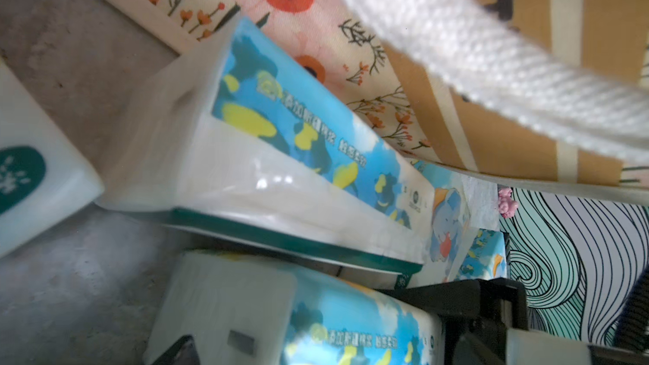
distance from fingertips to the white-blue floral pack at (319, 355)?
0.8cm

